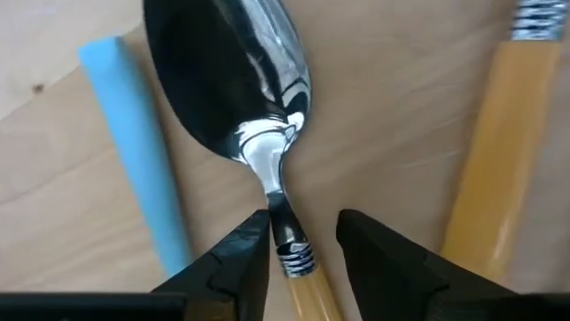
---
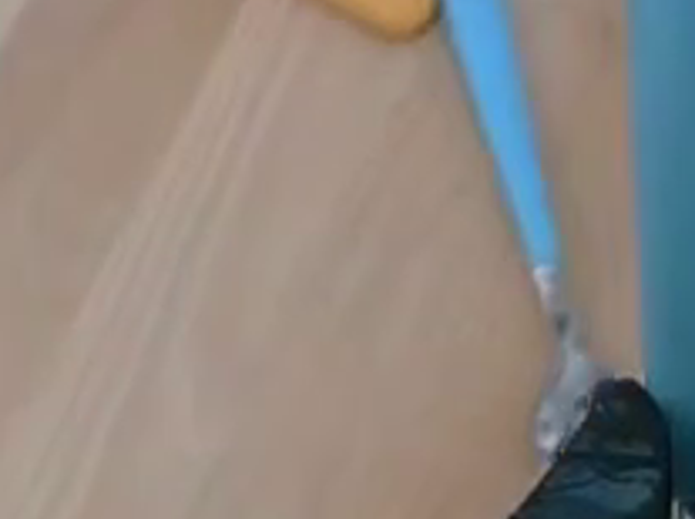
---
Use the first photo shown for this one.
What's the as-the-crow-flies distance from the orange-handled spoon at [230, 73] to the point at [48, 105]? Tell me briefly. It's about 6.1 centimetres.
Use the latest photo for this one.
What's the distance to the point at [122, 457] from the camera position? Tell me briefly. The depth is 27.3 centimetres.
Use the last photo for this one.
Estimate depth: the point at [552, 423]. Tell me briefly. 26.1 centimetres, roughly.
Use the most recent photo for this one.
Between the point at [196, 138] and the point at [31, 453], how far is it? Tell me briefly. Best guess: 8.4 centimetres.
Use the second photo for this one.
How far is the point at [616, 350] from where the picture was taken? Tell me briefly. It's about 26.5 centimetres away.
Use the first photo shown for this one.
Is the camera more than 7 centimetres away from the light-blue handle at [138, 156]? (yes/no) yes
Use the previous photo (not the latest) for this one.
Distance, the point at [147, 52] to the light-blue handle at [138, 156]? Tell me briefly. Approximately 3.0 centimetres.
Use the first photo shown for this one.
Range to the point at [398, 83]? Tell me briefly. About 8.3 centimetres from the camera.
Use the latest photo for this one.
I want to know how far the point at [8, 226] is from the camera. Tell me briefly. Depth: 28.3 centimetres.
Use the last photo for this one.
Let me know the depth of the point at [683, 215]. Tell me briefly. 8.9 centimetres or so.
